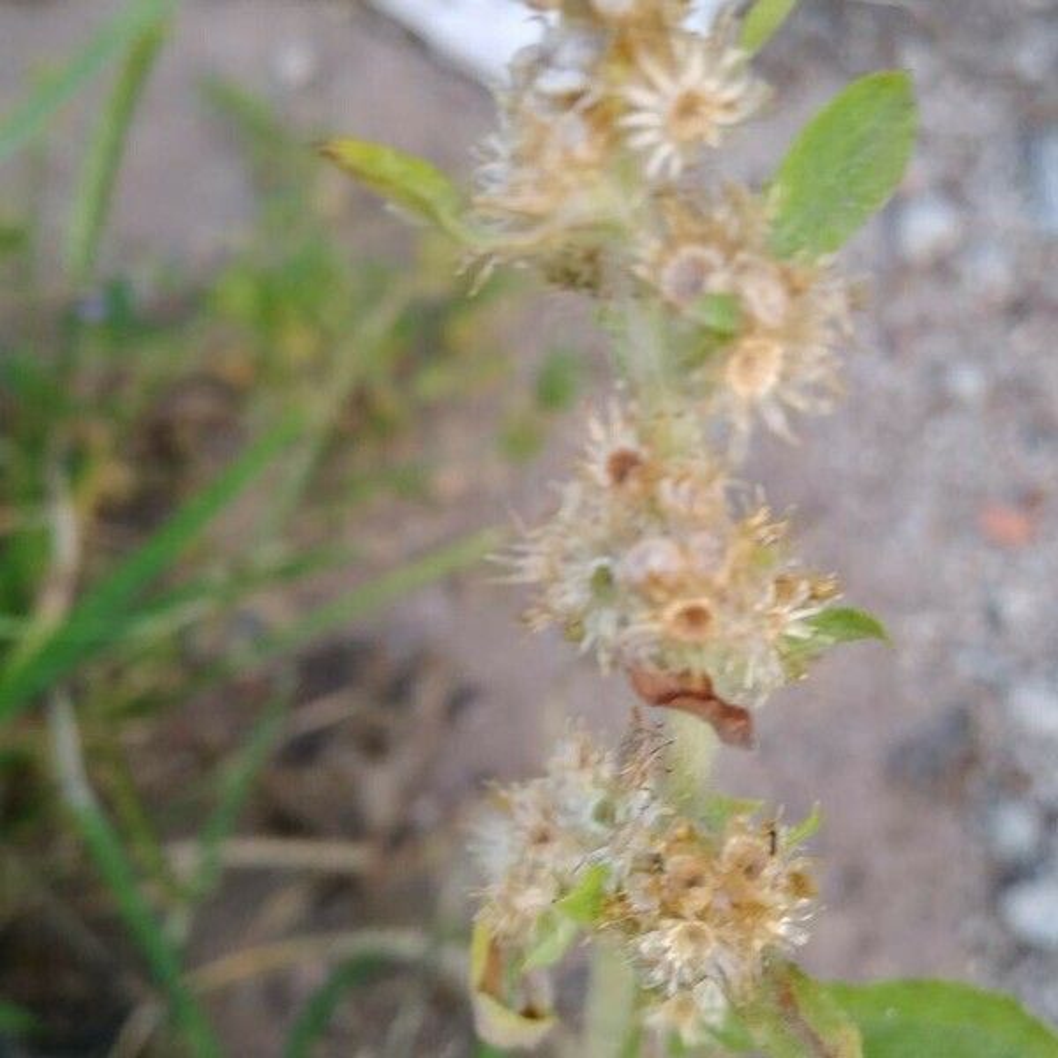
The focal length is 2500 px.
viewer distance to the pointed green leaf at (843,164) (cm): 10
